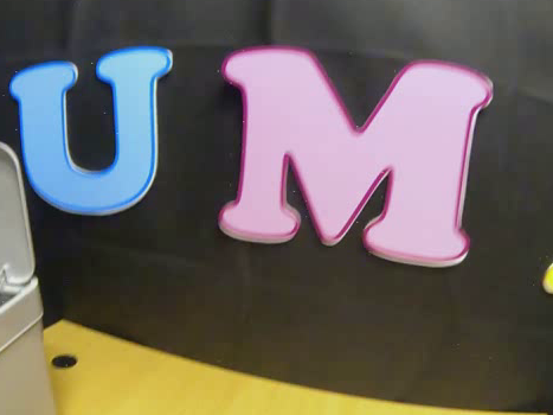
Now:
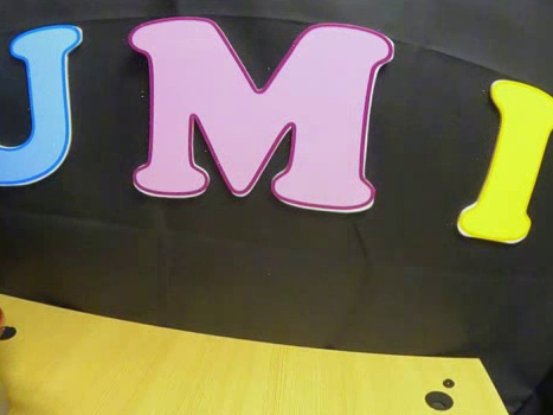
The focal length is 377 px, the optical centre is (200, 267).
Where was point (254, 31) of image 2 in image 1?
[351, 67]
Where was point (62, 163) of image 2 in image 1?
[145, 193]
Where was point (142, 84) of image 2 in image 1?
[235, 117]
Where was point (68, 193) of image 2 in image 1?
[149, 227]
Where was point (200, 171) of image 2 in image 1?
[291, 214]
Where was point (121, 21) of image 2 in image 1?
[213, 48]
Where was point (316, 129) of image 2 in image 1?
[414, 175]
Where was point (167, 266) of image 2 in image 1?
[247, 308]
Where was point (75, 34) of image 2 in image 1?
[165, 59]
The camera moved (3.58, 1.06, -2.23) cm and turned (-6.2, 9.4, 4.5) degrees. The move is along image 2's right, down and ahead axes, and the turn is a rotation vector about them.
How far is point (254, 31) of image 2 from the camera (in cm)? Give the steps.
Same point in image 1: (351, 67)
Lens distortion: too large to triangulate
Depth ≈ 42.6 cm
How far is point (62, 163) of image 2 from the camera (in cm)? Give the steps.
Same point in image 1: (145, 193)
Lens distortion: too large to triangulate
Depth ≈ 58.2 cm
